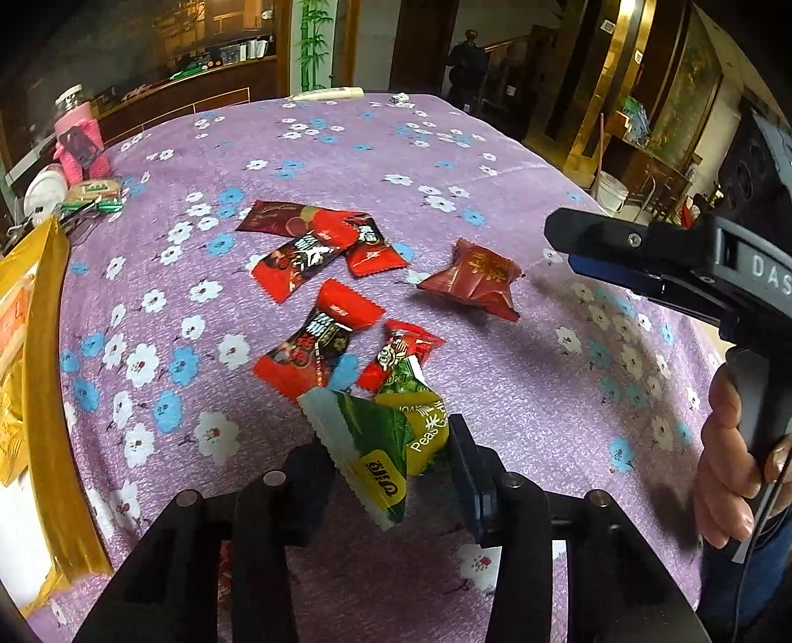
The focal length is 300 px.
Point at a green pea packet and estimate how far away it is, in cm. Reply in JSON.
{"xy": [367, 436], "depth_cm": 9.0}
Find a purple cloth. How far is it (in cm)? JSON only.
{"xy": [584, 393], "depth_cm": 15.0}
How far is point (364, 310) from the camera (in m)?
0.152
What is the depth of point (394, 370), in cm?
12.6
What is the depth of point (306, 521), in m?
0.065
